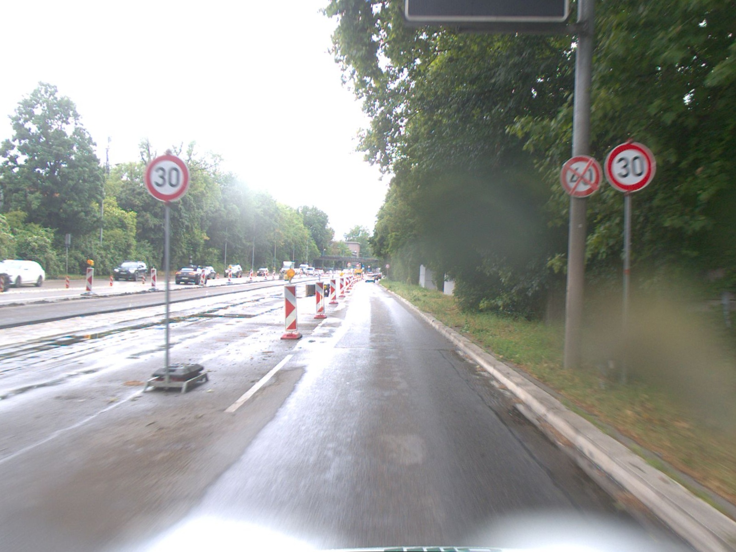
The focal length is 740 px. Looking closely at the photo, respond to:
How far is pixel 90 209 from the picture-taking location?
60875 mm

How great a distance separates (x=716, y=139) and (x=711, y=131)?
155 millimetres

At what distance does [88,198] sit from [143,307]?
38.1 metres

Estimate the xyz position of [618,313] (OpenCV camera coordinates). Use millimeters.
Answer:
(6042, 850, 17623)

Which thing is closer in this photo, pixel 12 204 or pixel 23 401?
pixel 23 401

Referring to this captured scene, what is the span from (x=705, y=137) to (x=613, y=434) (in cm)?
709

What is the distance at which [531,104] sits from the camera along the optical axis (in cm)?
1881

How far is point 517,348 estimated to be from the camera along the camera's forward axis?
44.6 feet

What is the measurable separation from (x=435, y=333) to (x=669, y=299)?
862 centimetres

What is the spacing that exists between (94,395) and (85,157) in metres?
57.3

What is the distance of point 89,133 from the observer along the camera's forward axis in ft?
209

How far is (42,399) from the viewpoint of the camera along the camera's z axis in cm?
896

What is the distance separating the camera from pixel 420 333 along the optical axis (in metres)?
20.0

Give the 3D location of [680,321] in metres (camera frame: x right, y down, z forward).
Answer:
(5.28, 0.74, 12.33)

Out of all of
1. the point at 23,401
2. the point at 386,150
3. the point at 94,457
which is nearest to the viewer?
the point at 94,457

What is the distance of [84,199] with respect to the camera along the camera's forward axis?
60.3m

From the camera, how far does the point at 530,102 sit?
19.1 meters

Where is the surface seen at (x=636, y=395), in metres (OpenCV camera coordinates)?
(3.03, 1.29, 8.25)

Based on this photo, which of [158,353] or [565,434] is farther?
[158,353]

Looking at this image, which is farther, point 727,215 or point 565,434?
point 727,215

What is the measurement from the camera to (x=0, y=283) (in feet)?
112

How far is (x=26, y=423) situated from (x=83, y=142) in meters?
59.2

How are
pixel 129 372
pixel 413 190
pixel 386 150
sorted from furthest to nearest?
pixel 386 150 > pixel 413 190 > pixel 129 372
